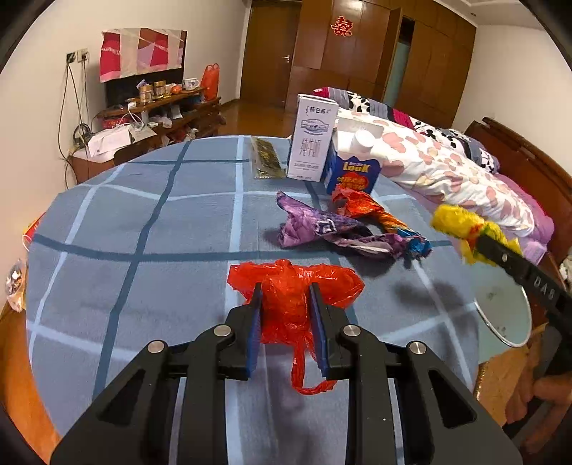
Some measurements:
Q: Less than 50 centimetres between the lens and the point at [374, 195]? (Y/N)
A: Y.
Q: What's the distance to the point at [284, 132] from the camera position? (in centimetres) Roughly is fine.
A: 239 centimetres.
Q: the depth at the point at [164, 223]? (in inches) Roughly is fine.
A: 9 inches.
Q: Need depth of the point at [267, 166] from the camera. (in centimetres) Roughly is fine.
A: 33 centimetres.
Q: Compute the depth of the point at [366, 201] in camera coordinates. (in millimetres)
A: 267 millimetres.
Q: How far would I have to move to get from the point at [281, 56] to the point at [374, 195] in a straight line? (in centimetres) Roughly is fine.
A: 370 centimetres.
